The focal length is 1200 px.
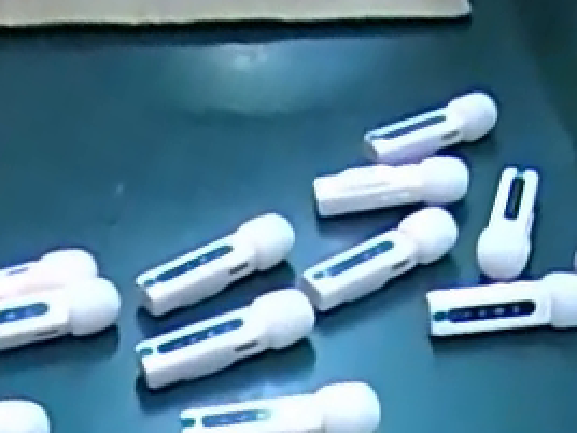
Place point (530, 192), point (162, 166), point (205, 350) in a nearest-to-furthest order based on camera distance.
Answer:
point (205, 350) < point (530, 192) < point (162, 166)

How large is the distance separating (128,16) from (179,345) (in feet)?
0.88

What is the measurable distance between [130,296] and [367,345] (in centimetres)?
9.1

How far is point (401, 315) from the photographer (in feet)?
1.49

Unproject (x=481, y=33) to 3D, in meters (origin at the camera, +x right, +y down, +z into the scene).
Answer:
(0.097, -0.093, 0.606)

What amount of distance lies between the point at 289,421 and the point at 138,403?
61 millimetres

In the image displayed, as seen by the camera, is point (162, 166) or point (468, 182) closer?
point (468, 182)

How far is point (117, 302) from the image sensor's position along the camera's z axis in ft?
1.45

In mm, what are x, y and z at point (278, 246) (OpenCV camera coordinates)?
(-4, 12, 471)

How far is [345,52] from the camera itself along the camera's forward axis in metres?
0.62

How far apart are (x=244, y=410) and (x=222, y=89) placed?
0.832 feet

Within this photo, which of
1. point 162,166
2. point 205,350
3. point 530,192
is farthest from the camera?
point 162,166

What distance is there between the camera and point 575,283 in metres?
0.44

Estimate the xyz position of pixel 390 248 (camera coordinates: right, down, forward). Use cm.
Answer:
(3.9, 1.2, 45.9)

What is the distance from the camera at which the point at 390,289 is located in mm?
461

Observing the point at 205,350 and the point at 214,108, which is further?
the point at 214,108

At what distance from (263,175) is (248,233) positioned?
11.2cm

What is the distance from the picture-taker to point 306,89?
61.2 cm

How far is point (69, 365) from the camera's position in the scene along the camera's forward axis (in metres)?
0.43

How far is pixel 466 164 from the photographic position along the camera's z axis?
505 millimetres

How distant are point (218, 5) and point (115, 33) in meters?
0.06

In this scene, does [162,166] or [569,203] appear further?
[162,166]

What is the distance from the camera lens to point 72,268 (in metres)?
0.45
